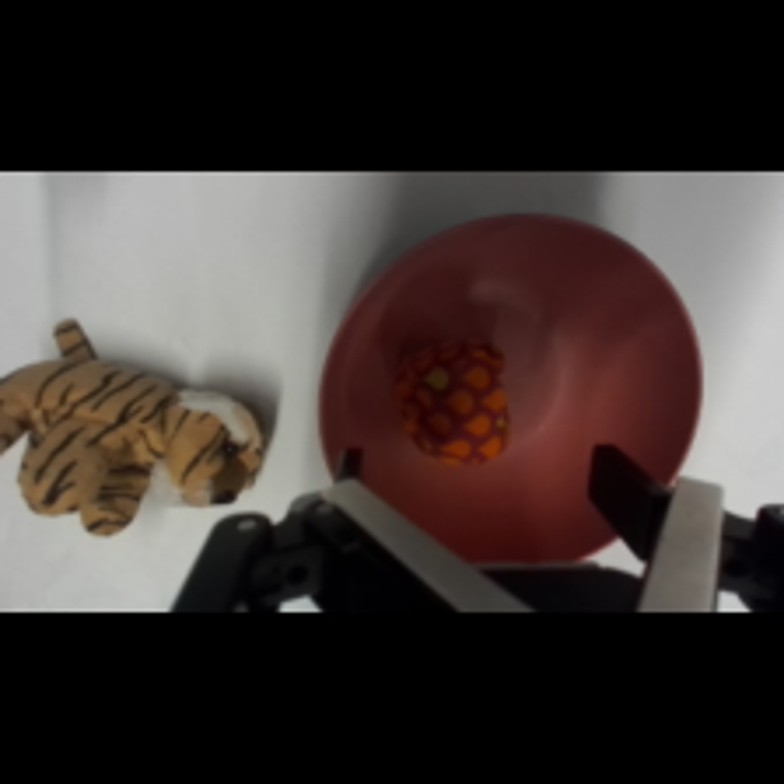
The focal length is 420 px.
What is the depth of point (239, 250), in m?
0.22
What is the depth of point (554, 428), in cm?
24.5
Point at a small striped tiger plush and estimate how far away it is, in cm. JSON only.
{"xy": [99, 432], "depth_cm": 19.2}
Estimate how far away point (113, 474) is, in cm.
21.9
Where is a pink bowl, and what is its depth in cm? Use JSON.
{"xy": [600, 348], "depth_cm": 22.2}
